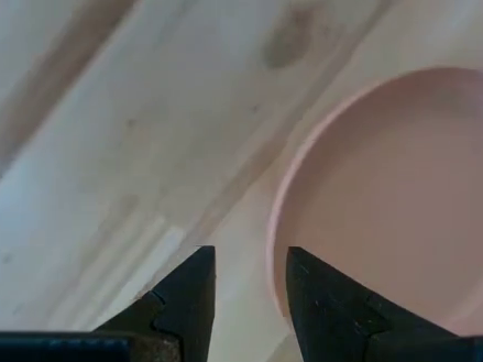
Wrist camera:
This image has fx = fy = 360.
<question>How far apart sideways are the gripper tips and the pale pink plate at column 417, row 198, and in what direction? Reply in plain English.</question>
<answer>To be in line with the pale pink plate, the fingertips should slide 10.8 cm to the right.</answer>
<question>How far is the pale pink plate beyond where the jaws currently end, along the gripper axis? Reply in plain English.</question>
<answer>In the gripper's forward direction, the gap from the tips to the pale pink plate measures 10.8 cm.</answer>
